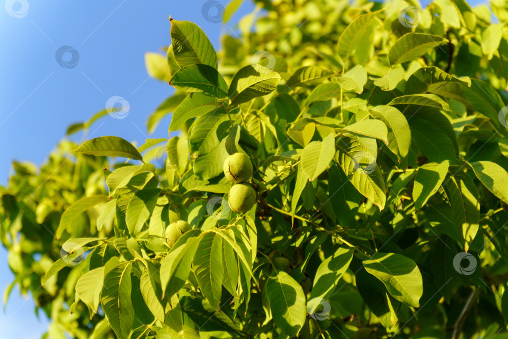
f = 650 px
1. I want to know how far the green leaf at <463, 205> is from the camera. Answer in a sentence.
The green leaf at <463, 205> appears at a camera distance of 982 millimetres.
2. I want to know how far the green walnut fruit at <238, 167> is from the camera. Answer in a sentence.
The green walnut fruit at <238, 167> appears at a camera distance of 961 millimetres.
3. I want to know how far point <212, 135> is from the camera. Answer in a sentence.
Point <212, 135> appears at a camera distance of 1012 millimetres.
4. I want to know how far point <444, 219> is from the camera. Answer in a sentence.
Point <444, 219> appears at a camera distance of 1027 millimetres.
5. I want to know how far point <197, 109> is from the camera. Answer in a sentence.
Point <197, 109> appears at a camera distance of 986 millimetres.
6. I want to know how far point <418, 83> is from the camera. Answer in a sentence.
Point <418, 83> appears at a camera distance of 1091 millimetres.
